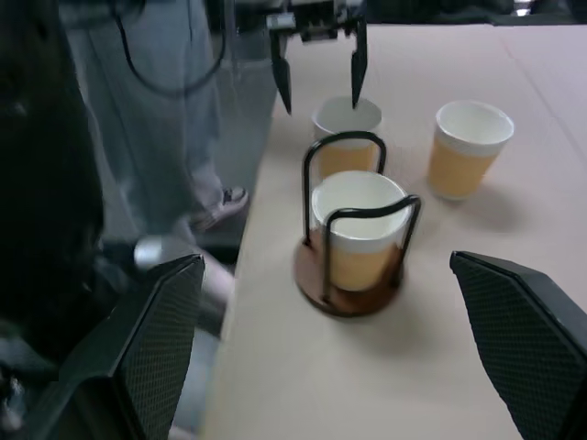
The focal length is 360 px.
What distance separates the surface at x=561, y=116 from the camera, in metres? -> approx. 0.479 m
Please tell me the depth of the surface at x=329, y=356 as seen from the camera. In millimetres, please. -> approx. 294 mm
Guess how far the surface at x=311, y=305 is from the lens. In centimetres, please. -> approx. 32.3 cm
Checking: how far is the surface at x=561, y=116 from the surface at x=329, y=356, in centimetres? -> approx. 45.1 cm
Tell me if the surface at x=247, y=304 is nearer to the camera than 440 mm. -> yep
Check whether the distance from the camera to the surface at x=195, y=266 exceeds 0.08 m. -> yep
